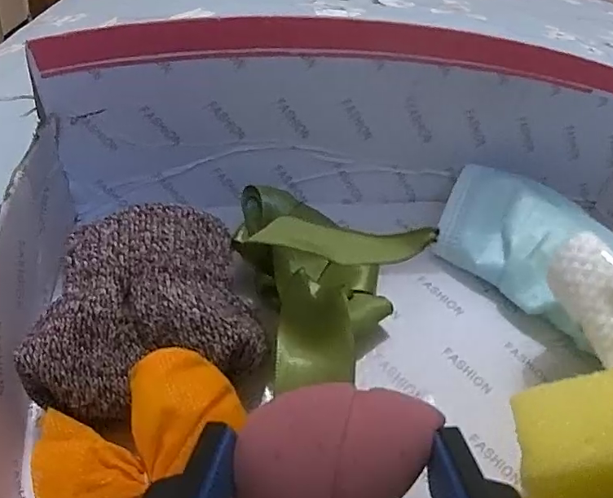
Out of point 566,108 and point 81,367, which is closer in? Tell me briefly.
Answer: Point 81,367, it seems.
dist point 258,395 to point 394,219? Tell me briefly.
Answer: approx 11.5 cm
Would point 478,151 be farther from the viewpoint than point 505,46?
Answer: yep
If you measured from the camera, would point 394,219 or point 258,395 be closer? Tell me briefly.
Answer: Point 258,395, I think.
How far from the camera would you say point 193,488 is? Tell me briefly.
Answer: Around 8.7 cm.
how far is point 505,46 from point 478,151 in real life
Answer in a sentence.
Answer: The distance is about 5.4 cm.
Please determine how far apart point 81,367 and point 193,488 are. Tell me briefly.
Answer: Approximately 6.2 cm.
